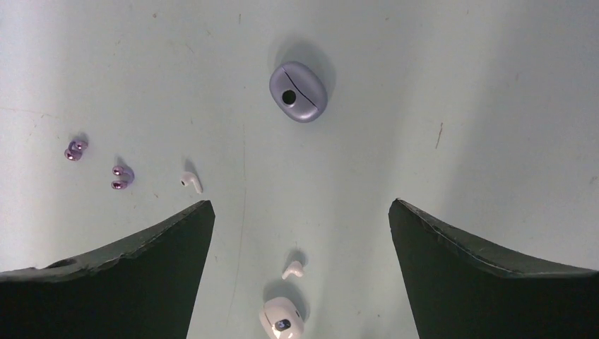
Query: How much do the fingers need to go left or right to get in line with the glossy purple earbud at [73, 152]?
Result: Left: 29.5 cm.
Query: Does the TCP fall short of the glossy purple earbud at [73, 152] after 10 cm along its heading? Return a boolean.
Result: True
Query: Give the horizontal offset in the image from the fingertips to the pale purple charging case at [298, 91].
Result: Left: 0.3 cm.
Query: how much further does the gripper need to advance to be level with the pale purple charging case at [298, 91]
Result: 16.4 cm.
